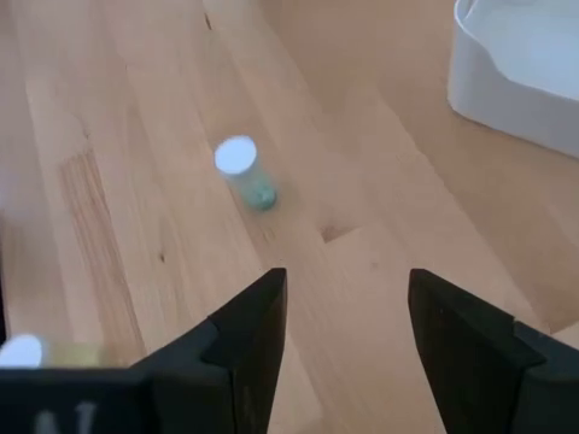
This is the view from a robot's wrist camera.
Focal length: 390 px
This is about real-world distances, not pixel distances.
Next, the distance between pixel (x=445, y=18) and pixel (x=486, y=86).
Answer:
About 12.1 cm.
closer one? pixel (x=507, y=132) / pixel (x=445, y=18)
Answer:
Pixel (x=507, y=132).
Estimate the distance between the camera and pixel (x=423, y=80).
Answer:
About 30.9 cm.
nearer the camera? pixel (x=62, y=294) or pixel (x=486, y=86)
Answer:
Pixel (x=486, y=86).
